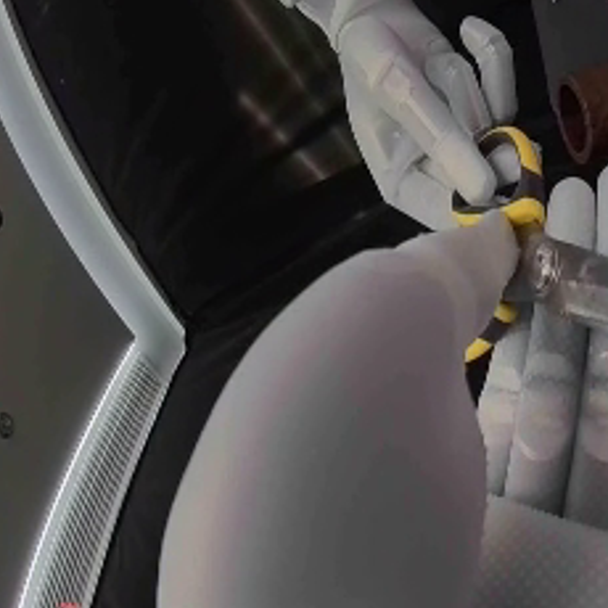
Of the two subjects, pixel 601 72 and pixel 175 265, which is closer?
pixel 601 72

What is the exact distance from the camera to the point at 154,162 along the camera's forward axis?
143.9 centimetres

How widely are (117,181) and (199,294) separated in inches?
21.79

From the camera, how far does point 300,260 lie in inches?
56.97

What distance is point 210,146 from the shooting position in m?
1.358

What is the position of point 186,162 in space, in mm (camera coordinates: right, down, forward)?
(-484, -438, 1410)

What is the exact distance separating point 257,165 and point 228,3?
479 mm

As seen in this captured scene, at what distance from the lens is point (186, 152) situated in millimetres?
1390

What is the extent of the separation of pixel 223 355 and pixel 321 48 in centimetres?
96.3

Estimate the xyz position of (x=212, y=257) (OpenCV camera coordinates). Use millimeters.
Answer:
(-403, -160, 1599)

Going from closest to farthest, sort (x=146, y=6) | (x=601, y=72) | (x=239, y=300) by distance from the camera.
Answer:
(x=601, y=72), (x=146, y=6), (x=239, y=300)

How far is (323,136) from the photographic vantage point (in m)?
1.249

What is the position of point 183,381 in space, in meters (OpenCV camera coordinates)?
(-0.536, 0.261, 1.574)

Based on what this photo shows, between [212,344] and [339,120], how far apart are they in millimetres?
910

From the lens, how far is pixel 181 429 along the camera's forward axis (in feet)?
4.387

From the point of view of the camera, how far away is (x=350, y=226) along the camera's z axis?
1327 mm

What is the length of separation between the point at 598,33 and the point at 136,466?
67.73 inches

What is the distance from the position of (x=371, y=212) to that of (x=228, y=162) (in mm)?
569

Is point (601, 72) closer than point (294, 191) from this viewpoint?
Yes

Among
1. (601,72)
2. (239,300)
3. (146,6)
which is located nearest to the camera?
(601,72)

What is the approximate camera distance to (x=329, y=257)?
4.244 ft

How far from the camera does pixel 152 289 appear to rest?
1.686 metres
